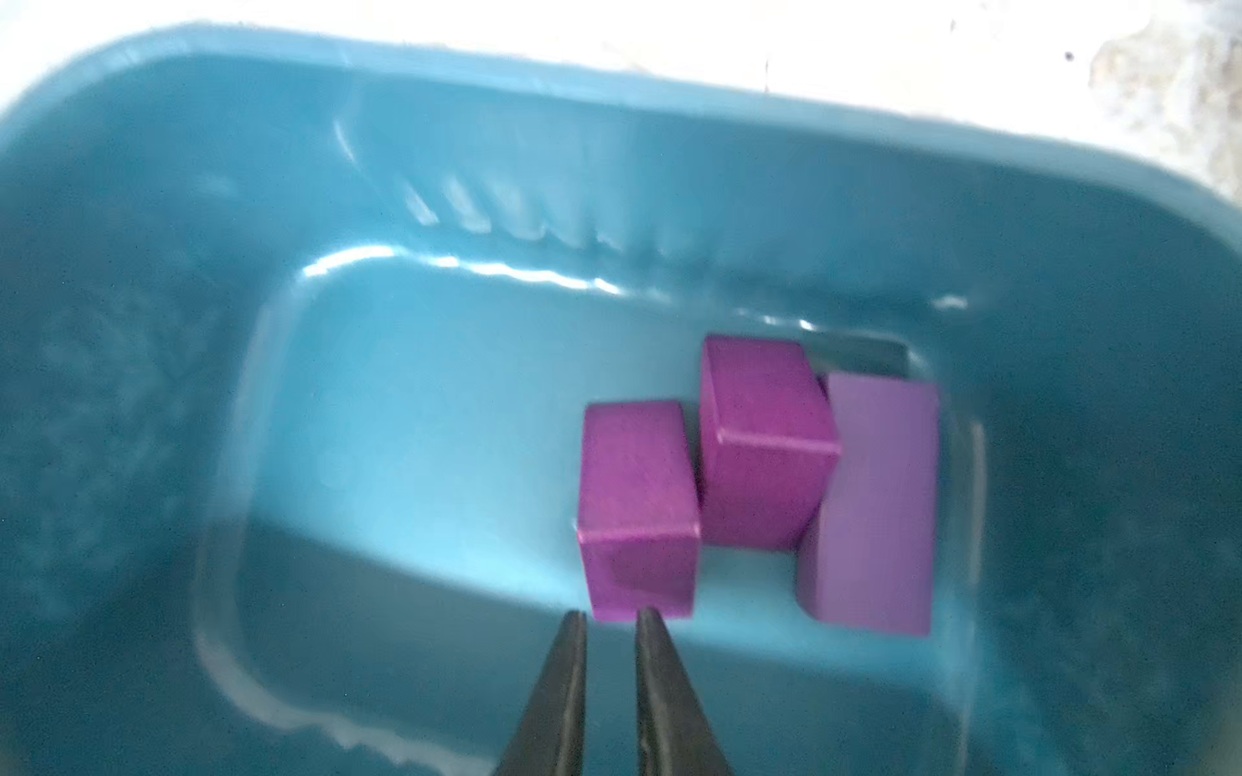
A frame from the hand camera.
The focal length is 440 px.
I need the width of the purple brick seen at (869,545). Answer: 27 millimeters
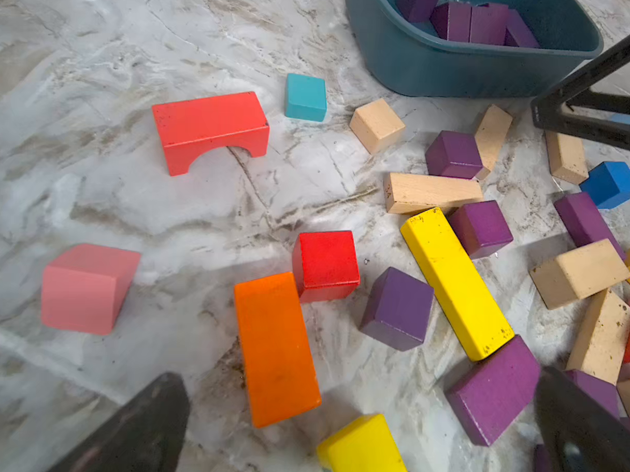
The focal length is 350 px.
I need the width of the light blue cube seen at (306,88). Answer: 28 millimeters
